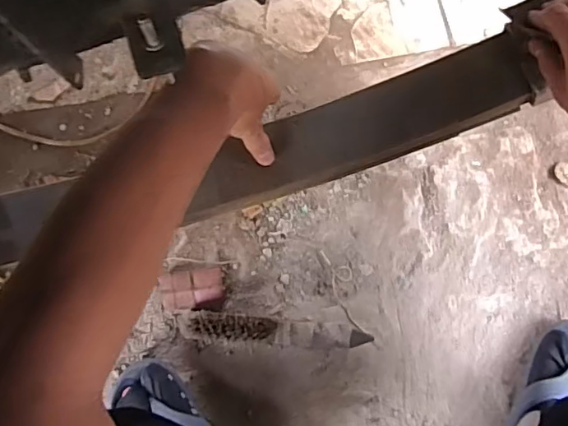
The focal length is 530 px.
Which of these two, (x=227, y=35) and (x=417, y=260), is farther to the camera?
(x=227, y=35)

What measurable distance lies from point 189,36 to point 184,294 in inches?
15.13

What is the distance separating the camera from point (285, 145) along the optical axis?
0.50 meters

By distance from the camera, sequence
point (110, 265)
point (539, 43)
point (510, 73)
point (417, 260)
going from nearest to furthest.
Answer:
point (110, 265) → point (539, 43) → point (510, 73) → point (417, 260)

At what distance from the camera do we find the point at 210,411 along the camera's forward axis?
0.67 metres

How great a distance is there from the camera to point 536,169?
0.75m

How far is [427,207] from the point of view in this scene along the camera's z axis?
720 mm

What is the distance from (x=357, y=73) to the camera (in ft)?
2.61

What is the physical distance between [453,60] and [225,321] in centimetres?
38.7

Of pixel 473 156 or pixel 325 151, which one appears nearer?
pixel 325 151

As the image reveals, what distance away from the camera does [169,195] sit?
0.29 meters

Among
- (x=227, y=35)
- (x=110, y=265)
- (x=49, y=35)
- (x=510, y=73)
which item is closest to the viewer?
(x=49, y=35)

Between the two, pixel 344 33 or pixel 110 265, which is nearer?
pixel 110 265

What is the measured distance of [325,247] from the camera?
715mm

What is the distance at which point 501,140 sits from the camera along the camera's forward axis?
0.75 metres

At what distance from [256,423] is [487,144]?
490 mm

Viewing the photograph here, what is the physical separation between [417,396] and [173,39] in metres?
0.62

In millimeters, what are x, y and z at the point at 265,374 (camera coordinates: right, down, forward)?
(-23, 203, 671)

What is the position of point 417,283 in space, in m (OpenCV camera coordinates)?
(0.179, 0.094, 0.711)

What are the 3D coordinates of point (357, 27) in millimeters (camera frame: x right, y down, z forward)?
(113, -282, 812)

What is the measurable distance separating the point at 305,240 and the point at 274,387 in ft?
0.64

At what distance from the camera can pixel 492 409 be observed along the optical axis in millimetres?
677

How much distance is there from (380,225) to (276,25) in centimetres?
34.5
